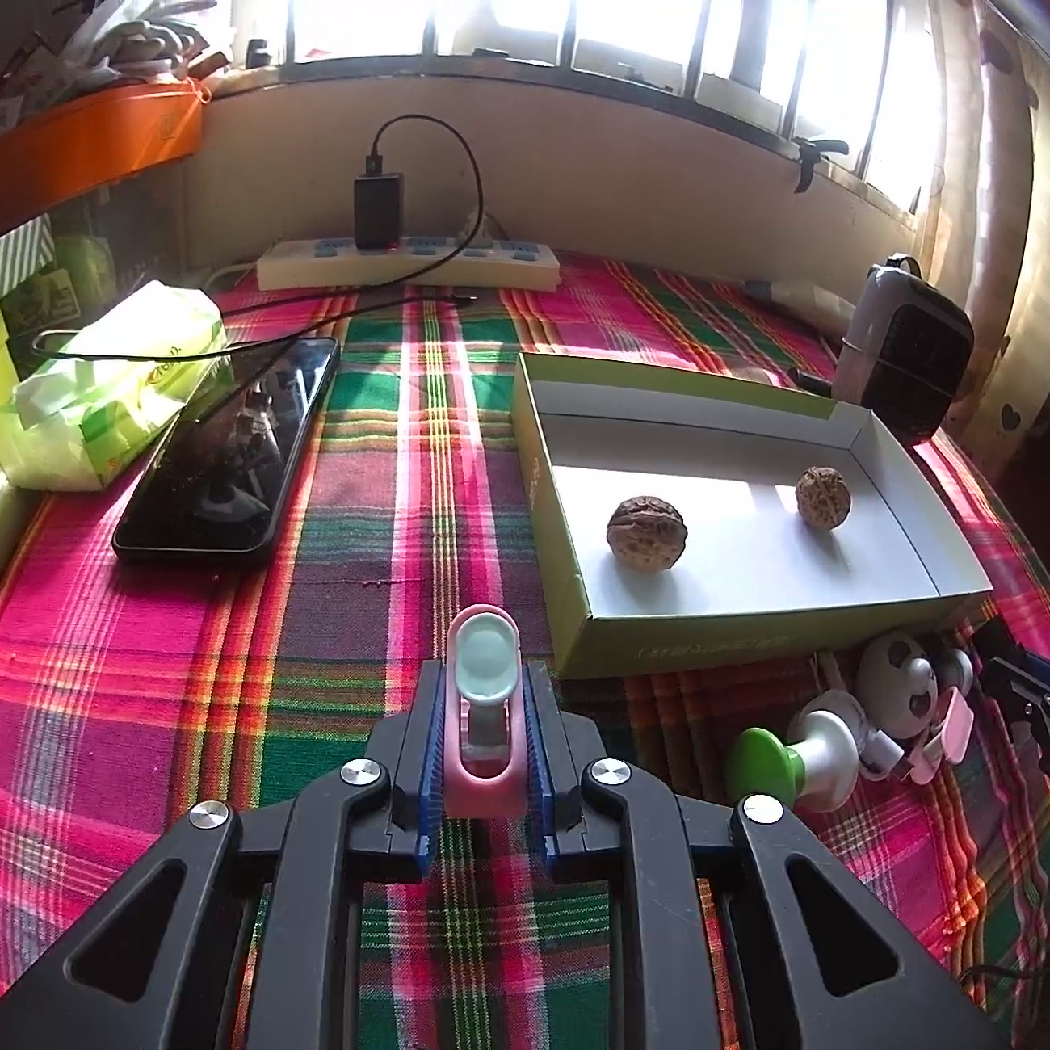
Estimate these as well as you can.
### Which direction should the power strip be pushed, toward the camera or away from the camera, so it ends up the same distance from the lens as the black phone?
toward the camera

### Which is safer from a crop that removes the top part of the photo, the black phone or the power strip?
the black phone

### If you swept your gaze across the photo from one side edge to the other, which edge, left or right, should you start from to reach the black phone as early as possible?
left

### If a flash went off at the camera, which object would its light reach last, the power strip or the pink clip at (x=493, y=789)?
the power strip

### Sweeping the black phone closer to the pink clip: fingers go on which side of the black phone, right or left, in the camera view?
left

### Would panning the wrist camera slightly left bring the power strip nearer the image centre?
yes

